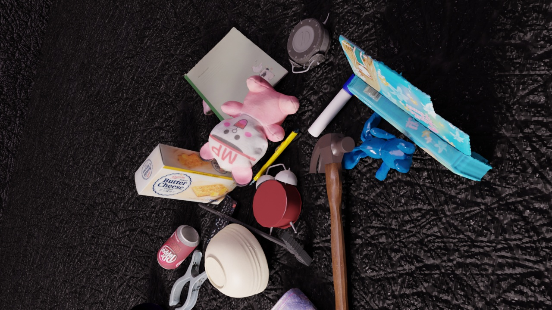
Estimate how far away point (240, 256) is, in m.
0.750
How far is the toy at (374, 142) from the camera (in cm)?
62.3
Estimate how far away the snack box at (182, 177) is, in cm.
85.5
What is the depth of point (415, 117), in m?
0.525
